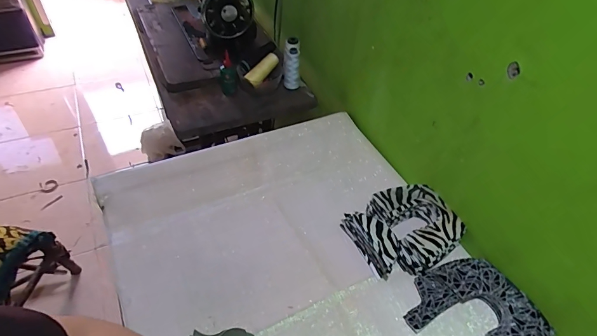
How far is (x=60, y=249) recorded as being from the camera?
1281 millimetres

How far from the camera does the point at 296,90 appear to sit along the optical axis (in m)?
1.04

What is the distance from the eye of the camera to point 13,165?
1.88m

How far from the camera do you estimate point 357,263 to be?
675 millimetres

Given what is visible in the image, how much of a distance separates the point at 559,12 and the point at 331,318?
52.8 cm

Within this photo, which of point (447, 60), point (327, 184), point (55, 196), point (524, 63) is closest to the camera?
point (524, 63)

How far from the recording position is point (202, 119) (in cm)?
91.1

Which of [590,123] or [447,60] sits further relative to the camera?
[447,60]

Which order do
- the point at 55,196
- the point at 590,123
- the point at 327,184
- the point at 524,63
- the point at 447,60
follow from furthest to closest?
the point at 55,196
the point at 327,184
the point at 447,60
the point at 524,63
the point at 590,123

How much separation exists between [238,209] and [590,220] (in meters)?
0.58

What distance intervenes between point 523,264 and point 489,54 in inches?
13.80

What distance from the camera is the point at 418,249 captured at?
655 mm

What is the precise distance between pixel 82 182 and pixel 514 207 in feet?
5.68

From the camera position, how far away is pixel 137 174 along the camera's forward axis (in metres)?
0.79

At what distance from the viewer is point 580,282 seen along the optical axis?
1.716ft

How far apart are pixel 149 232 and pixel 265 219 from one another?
22.0 centimetres

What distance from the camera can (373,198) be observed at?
0.73 metres

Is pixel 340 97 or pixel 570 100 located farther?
pixel 340 97

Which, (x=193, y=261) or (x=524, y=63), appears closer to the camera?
(x=524, y=63)

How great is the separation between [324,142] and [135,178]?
17.05 inches

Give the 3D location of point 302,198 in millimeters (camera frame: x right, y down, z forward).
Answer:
(9, 64, 782)

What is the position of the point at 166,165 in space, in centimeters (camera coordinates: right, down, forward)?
(-28.8, -0.6, 80.5)

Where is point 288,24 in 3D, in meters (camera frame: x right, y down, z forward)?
(-0.032, -0.462, 1.188)
